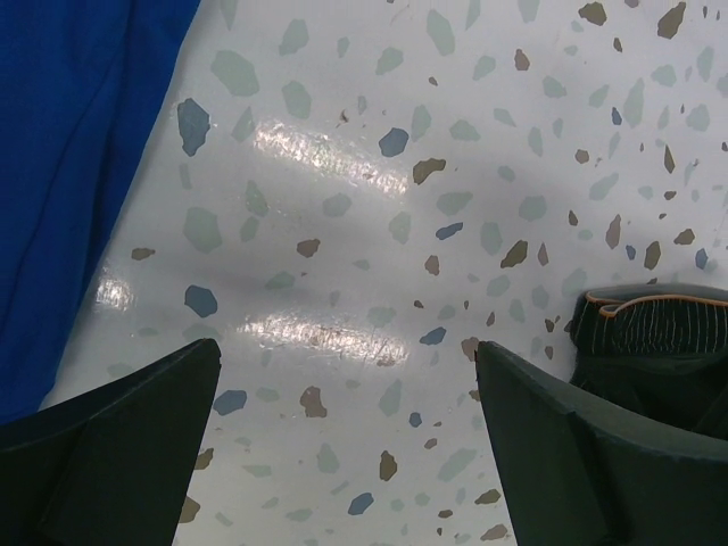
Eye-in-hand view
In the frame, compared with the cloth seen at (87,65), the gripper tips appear lower.
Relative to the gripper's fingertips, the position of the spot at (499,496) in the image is lower.
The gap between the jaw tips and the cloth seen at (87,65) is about 12.5 centimetres.
